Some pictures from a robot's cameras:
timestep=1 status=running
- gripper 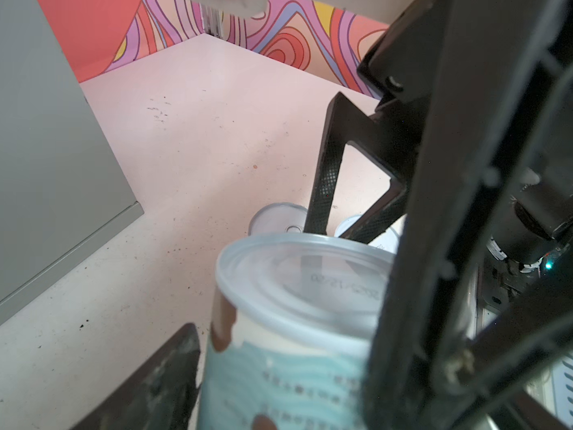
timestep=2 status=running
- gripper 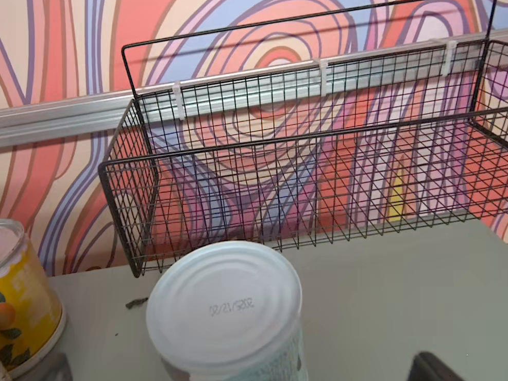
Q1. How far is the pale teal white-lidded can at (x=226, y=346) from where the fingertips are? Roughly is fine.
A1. 54 millimeters

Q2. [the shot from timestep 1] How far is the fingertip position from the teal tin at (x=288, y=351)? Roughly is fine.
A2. 46 millimeters

